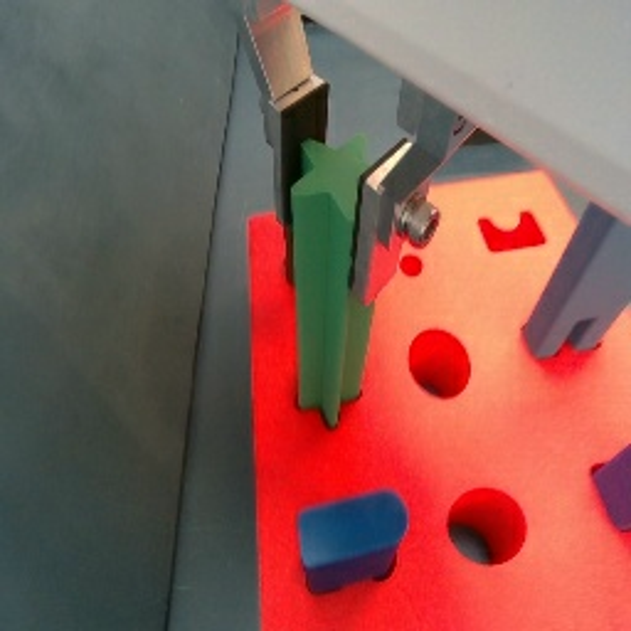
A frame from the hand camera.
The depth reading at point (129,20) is 13.8 in.
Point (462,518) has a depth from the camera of 8.6 in.
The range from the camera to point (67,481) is 7.7 in.
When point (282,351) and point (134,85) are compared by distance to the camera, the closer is point (282,351).
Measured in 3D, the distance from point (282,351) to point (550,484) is 5.9 in.
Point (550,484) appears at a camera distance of 7.4 in.
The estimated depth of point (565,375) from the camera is 8.5 in.
